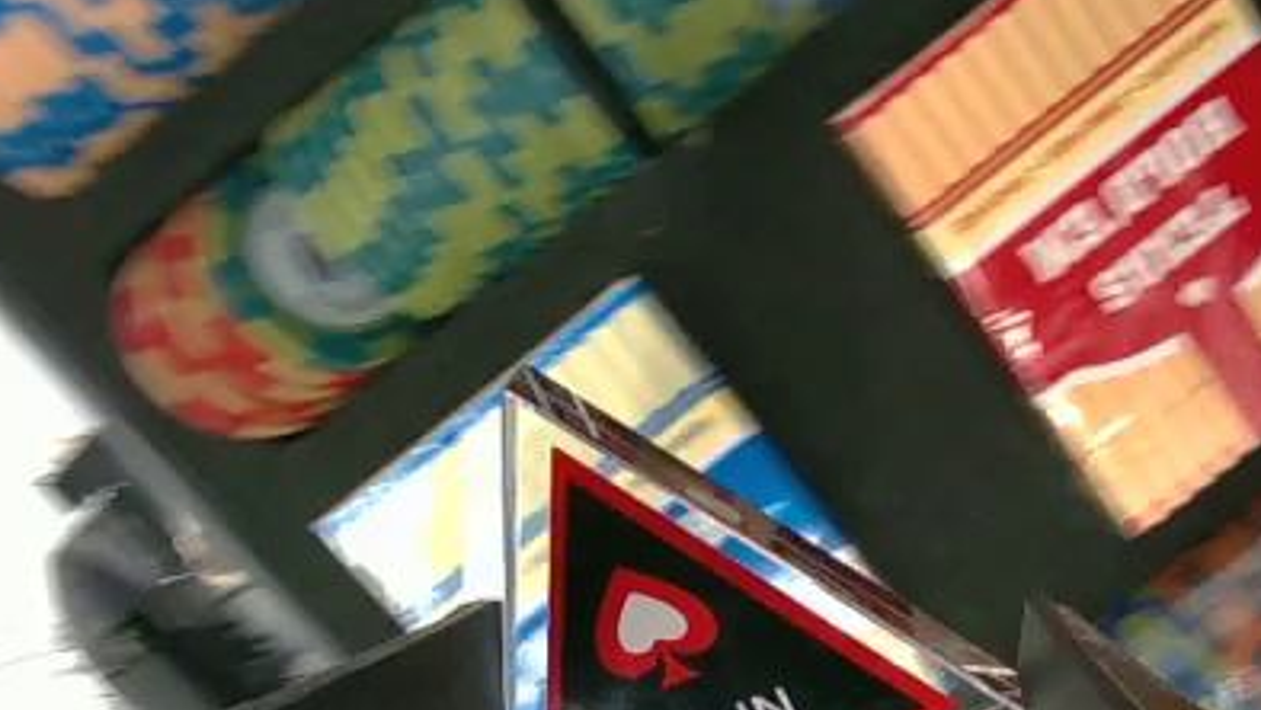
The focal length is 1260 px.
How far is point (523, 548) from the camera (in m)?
0.137
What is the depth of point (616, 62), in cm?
18.7
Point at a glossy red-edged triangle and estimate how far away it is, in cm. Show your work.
Location: (715, 686)
Edge pixels: (549, 655), (895, 664)
Span in the image = √((895 - 549)² + (664 - 655)²) = 346 px
Physical span ≈ 3.9 cm
Distance = focal length × physical span / span in the image = 1260 × 3.9 / 346 = 14.2 cm
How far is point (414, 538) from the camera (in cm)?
20.7
